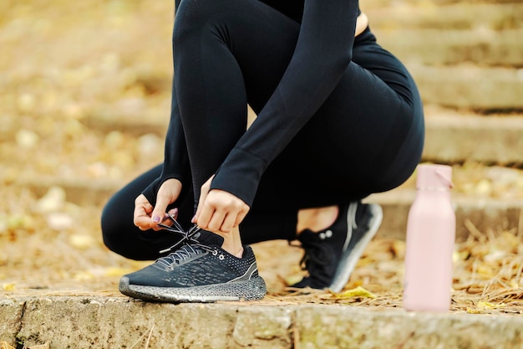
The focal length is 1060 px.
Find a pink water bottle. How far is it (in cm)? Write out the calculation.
Pixel: (429, 241)
Edges: (426, 310), (434, 166)
Apparent size = sqrt((434 - 426)^2 + (310 - 166)^2) = 144 px
Real size: about 23.7 cm
Depth = focal length * real size / apparent size = 1060 * 23.7 / 144 = 174.5 cm
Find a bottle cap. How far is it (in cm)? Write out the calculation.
Pixel: (434, 177)
Edges: (417, 177), (451, 177)
Apparent size = 451 - 417 = 34 px
Real size: about 5.6 cm
Depth = focal length * real size / apparent size = 1060 * 5.6 / 34 = 174.6 cm
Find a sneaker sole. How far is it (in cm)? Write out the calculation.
Pixel: (198, 291)
Edges: (121, 291), (265, 291)
Apparent size = 265 - 121 = 144 px
Real size: about 26.3 cm
Depth = focal length * real size / apparent size = 1060 * 26.3 / 144 = 193.6 cm
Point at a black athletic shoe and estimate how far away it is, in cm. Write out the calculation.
Pixel: (198, 274)
Edges: (119, 282), (256, 270)
Apparent size = sqrt((256 - 119)^2 + (282 - 270)^2) = 138 px
Real size: about 25.5 cm
Depth = focal length * real size / apparent size = 1060 * 25.5 / 138 = 195.9 cm
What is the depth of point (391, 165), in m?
2.26
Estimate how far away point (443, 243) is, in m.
1.75
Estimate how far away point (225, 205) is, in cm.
187.0
